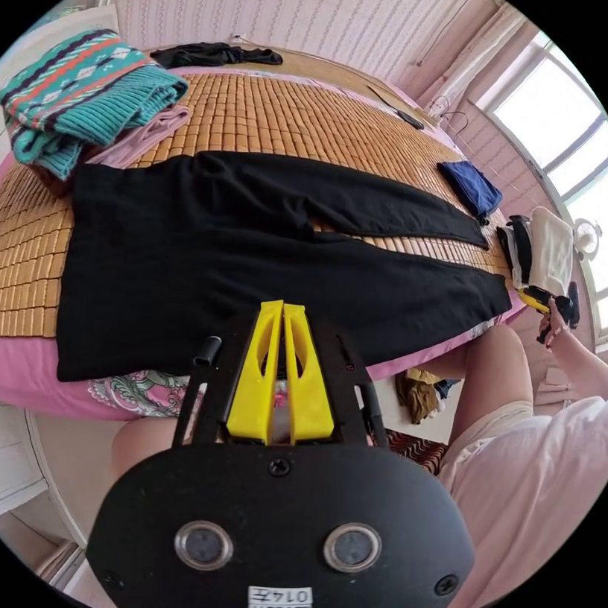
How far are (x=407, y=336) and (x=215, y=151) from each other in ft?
1.623

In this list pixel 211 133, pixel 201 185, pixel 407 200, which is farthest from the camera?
pixel 407 200

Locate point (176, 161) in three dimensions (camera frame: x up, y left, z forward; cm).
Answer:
(25.9, 22.6, 28.0)

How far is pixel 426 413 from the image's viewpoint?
3.198 feet

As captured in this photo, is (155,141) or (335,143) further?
(335,143)

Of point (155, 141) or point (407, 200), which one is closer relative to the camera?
point (155, 141)

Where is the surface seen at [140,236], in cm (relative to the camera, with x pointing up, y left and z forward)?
(9.9, 23.8, 23.8)

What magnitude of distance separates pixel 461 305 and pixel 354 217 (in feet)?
1.118

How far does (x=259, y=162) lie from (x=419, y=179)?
0.561 metres

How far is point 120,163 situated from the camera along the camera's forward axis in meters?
0.245

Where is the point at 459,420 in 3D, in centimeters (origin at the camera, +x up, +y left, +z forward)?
(-29.8, -40.8, 40.9)

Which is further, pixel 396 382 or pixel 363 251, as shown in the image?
pixel 396 382

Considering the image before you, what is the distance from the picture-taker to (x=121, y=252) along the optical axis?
0.224 meters

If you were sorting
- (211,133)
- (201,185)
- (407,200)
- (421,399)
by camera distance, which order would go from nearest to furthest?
(201,185) < (211,133) < (407,200) < (421,399)

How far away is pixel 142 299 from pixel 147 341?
56mm

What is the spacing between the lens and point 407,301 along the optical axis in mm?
368

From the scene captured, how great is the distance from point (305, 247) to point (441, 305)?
324mm

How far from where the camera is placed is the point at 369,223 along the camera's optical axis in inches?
15.58

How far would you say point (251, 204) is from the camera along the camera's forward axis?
29.6 centimetres

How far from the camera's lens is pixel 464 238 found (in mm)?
548

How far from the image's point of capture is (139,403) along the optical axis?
20.8 cm

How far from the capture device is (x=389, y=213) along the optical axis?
43.4cm

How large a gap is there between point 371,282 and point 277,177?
256mm
